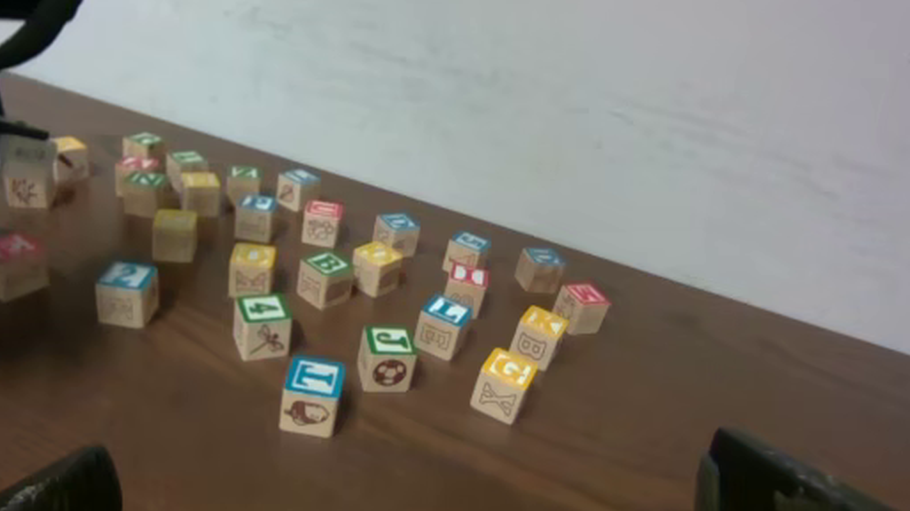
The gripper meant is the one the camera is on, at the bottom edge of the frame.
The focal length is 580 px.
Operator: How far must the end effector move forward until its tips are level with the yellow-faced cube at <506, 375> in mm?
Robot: about 230 millimetres
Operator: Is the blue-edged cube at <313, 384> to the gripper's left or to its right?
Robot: left
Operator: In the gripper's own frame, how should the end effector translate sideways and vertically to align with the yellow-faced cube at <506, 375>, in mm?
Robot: right 64 millimetres and down 130 millimetres
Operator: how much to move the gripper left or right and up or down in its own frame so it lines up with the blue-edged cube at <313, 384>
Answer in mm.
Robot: left 49 millimetres and down 111 millimetres
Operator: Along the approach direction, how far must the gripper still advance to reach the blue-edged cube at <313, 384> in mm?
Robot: about 191 millimetres
